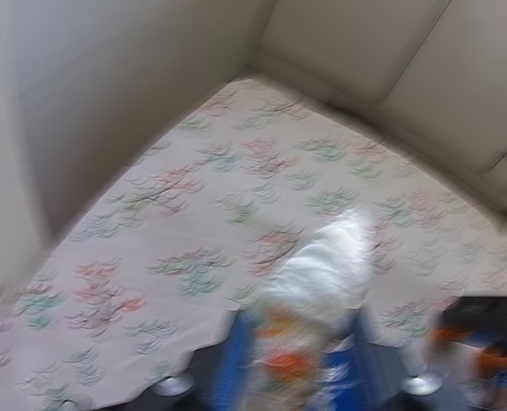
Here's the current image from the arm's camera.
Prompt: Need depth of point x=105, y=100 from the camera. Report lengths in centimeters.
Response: I'd say 44.9 centimetres.

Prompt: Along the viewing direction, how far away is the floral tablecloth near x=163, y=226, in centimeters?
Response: It's roughly 28.6 centimetres from the lens.

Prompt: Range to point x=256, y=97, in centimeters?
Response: The depth is 44.2 centimetres.

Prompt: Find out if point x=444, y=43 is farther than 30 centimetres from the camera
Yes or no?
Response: yes

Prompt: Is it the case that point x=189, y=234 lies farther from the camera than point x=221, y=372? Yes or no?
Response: yes

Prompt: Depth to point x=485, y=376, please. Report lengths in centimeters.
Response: Looks like 27.2 centimetres.

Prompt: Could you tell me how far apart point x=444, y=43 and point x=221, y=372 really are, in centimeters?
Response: That's roughly 93.6 centimetres.

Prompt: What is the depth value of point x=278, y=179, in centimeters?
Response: Roughly 35.2 centimetres from the viewpoint.

